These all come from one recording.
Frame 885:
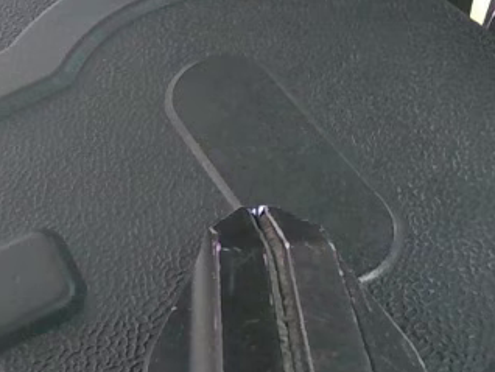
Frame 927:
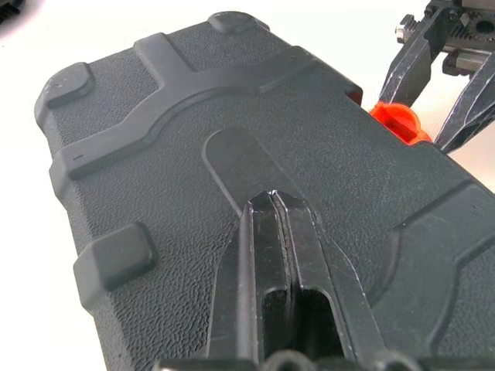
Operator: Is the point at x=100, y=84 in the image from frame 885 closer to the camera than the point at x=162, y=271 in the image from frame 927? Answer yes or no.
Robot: No
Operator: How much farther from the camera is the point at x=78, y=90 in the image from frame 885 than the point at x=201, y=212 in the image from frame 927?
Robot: 2.2cm
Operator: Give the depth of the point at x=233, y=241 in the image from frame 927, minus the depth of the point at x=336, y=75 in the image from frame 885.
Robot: -5.5cm
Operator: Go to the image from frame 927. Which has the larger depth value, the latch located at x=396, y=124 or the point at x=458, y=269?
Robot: The latch located at x=396, y=124
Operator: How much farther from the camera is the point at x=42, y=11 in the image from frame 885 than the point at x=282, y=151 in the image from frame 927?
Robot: 2.7cm
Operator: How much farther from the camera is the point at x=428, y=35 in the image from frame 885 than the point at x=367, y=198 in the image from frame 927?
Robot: 3.2cm
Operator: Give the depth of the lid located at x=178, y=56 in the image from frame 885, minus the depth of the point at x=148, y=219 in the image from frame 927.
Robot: 2.8cm
